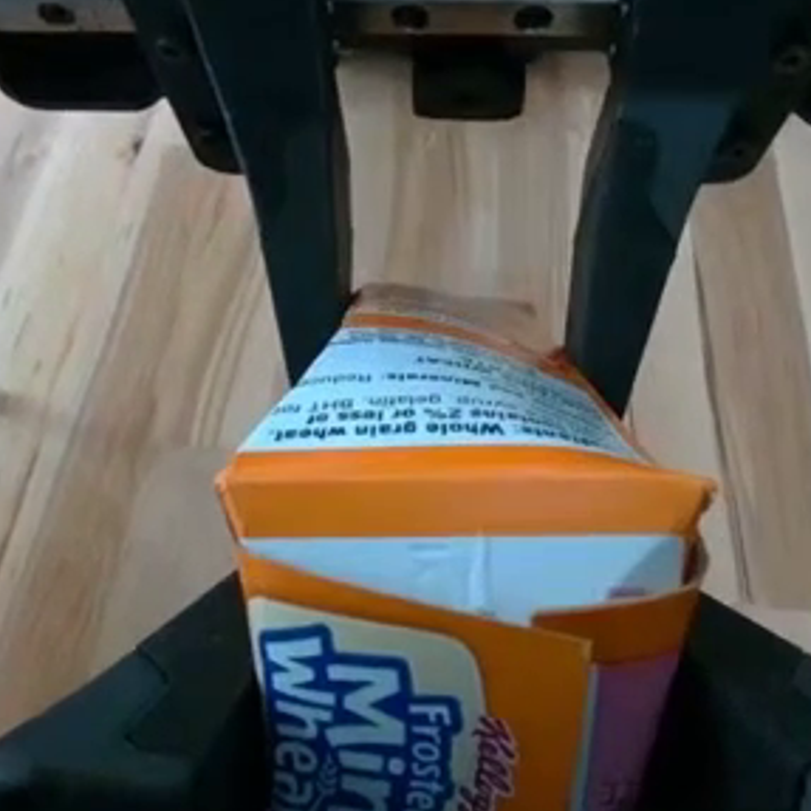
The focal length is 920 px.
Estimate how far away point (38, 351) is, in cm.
39.2
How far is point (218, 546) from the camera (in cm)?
34.2
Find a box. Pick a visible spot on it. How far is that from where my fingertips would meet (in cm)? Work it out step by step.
Where the fingertips would meet: pixel (452, 580), depth ≈ 11.0 cm
Box: pixel (464, 524), depth ≈ 6.9 cm
Ahead = object depth − fingertip depth = 6.9 − 11.0 = -4.1 cm
Right of the fingertips ≈ -0.3 cm
Down from the fingertips ≈ -1.1 cm
Straight-line distance = √(ahead² + right² + down²) = √((-4.1)² + (-0.3)² + (-1.1)²) = 4.3 cm
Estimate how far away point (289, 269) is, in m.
0.13
